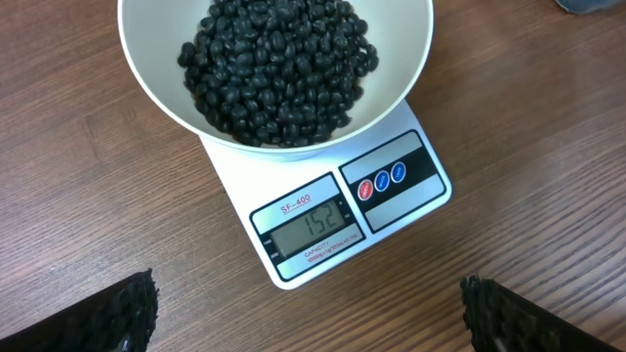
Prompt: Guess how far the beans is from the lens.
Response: 217 millimeters

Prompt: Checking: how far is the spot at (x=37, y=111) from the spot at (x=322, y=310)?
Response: 274 millimeters

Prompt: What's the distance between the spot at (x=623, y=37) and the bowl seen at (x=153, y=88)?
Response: 406 millimeters

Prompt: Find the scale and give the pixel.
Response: (x=328, y=221)

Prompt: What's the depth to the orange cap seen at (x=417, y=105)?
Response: Not in view

